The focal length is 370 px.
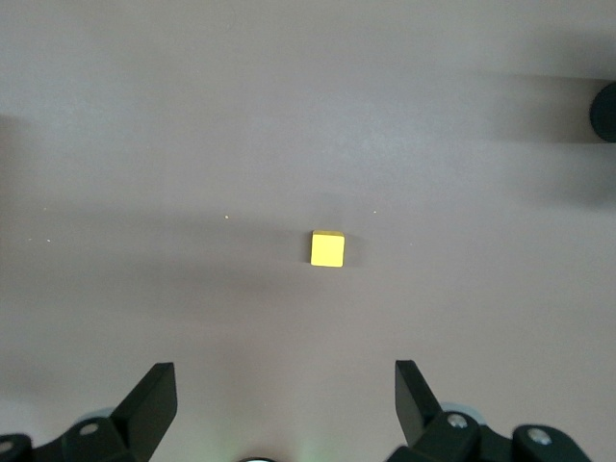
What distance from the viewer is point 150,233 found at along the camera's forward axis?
0.637 meters

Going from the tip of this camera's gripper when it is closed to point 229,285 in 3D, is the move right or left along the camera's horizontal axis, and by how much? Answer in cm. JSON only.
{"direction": "left", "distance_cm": 13.0}

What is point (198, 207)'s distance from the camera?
62.7cm

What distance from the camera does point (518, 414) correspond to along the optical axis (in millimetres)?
666

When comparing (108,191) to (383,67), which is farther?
(108,191)

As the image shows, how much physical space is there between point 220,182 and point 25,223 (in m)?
0.355

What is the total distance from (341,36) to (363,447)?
2.349 ft

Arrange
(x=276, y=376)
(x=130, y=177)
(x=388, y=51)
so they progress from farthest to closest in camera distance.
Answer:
1. (x=276, y=376)
2. (x=130, y=177)
3. (x=388, y=51)

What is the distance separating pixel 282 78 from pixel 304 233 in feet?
0.826

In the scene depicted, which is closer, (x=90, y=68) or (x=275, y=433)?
(x=90, y=68)

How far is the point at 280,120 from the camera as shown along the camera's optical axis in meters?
0.601

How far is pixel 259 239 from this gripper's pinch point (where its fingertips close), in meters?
0.477

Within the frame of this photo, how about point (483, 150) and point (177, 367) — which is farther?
point (177, 367)

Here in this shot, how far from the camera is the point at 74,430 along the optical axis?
0.101 metres

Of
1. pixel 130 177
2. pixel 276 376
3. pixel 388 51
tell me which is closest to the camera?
pixel 388 51

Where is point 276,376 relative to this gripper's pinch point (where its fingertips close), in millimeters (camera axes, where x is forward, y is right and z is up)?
(507, -50, -201)

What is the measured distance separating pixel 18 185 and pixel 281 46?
503 mm

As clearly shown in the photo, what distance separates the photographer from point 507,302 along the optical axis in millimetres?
634

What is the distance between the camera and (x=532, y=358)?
25.53 inches

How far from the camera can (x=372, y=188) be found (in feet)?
2.011

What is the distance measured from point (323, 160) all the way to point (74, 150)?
1.372 ft

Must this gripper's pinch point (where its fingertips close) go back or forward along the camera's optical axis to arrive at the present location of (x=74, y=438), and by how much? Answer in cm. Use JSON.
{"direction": "back", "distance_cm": 6.5}

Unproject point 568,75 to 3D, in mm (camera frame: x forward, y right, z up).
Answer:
(575, 402, 245)

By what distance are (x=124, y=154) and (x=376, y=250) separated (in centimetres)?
45.1

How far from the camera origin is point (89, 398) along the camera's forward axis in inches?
27.23

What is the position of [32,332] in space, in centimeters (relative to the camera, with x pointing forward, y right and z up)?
(67.4, -50.8, -18.3)

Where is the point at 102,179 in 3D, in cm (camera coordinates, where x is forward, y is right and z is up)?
(62.6, -35.2, 9.0)
